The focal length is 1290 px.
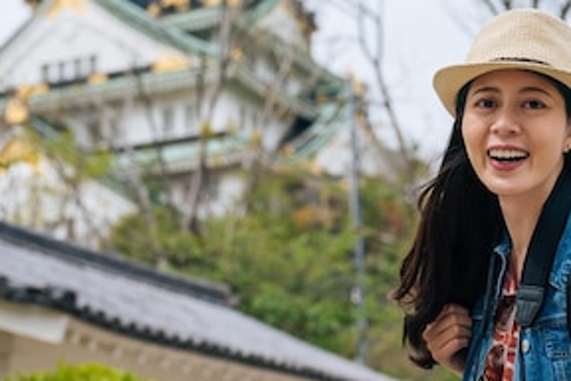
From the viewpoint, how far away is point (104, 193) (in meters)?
29.4

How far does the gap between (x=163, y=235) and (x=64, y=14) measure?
12394 mm

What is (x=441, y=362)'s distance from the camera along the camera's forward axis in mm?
2360

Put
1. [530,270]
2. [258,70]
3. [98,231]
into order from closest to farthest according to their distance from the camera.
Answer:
[530,270] → [98,231] → [258,70]

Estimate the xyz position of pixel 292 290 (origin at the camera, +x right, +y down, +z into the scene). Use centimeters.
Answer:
(11, 158, 2036)

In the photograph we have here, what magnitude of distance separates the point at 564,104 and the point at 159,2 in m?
33.9

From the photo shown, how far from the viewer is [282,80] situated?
29369 mm

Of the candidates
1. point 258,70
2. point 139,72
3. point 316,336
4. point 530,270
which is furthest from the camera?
point 258,70

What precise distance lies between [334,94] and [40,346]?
2271 cm

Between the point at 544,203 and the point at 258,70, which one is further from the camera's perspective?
the point at 258,70

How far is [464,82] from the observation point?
2195mm

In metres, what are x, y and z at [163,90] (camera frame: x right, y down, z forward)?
(-2.92, -2.40, 31.24)

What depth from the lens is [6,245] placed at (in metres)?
12.7

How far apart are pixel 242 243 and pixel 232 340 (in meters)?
8.17

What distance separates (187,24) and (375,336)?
1498cm

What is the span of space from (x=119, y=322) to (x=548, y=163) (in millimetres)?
7064

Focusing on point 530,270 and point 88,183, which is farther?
point 88,183

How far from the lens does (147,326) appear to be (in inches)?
368

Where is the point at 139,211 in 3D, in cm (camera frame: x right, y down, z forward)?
(-280, 40, 2497)

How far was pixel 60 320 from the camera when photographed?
27.4 feet

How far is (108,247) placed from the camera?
76.4 feet

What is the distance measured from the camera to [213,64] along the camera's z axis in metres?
30.0

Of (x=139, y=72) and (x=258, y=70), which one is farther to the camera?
(x=258, y=70)
